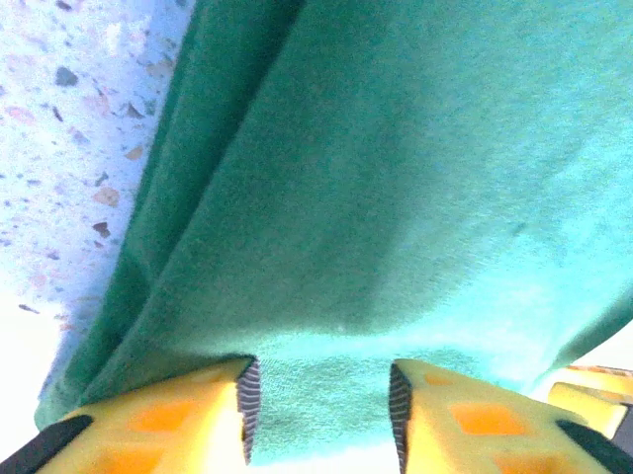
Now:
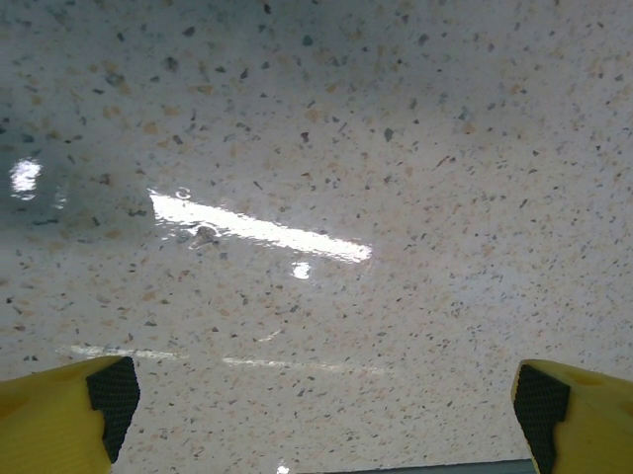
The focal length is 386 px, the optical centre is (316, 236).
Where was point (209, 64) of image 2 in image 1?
out of view
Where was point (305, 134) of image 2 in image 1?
[100, 226]
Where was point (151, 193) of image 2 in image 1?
out of view
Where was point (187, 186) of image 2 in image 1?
out of view
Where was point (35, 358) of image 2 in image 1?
out of view
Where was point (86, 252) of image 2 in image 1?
out of view
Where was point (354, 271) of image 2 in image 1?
hidden
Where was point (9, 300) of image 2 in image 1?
out of view
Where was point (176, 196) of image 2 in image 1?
out of view
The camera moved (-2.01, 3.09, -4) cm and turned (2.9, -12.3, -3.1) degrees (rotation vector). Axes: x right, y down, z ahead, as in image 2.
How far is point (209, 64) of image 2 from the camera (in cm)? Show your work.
In image 1: out of view, so can't triangulate
Depth by eye ≈ 9.9 cm
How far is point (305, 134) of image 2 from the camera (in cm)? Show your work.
In image 1: (100, 226)
Lens distortion: small
With the camera's turn undone = (100, 226) rotated by (-2.9, 12.3, 3.1) degrees = (199, 237)
Parallax in x = 199 − 305 = -106 px
Pixels from centre = 199 − 316 = -117 px
Depth = (focal length × move right − pixels from centre × move ahead) ÷ parallax = (386 × (-2.01) − (-117) × (-4)) ÷ (-106) = (-775.86 − 468) ÷ (-106) = -1243.86 ÷ (-106) = 11.7 cm
